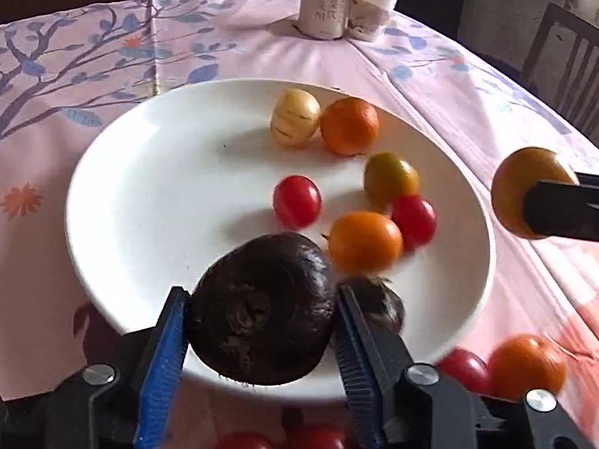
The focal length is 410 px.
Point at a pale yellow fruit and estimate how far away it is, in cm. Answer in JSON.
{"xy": [295, 117], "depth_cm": 28.6}
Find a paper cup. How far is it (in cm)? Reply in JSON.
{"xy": [372, 4], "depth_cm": 48.3}
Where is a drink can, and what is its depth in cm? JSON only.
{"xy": [323, 1], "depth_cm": 47.5}
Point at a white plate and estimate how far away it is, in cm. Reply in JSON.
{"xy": [146, 186], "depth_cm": 25.6}
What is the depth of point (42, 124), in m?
0.313
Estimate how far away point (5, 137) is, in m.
0.298
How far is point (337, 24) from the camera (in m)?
0.499
